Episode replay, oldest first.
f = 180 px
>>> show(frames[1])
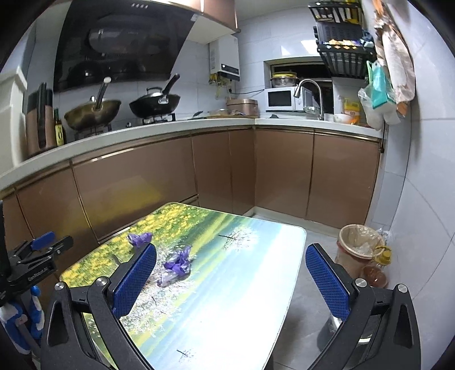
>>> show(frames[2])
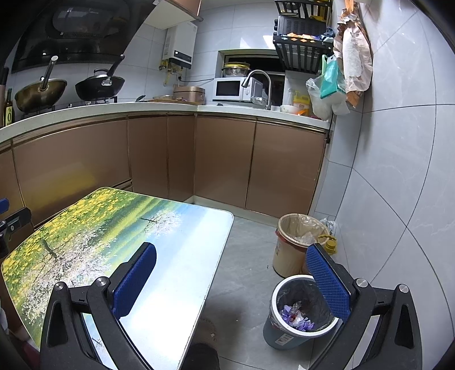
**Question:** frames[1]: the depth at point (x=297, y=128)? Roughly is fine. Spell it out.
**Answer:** One hundred four centimetres

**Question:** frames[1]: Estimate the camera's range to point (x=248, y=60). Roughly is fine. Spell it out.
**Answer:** One hundred fifty-two centimetres

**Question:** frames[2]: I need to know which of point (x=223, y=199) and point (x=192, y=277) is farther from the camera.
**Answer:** Point (x=223, y=199)

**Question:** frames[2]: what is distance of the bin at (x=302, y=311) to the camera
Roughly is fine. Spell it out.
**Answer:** Fifty-three centimetres

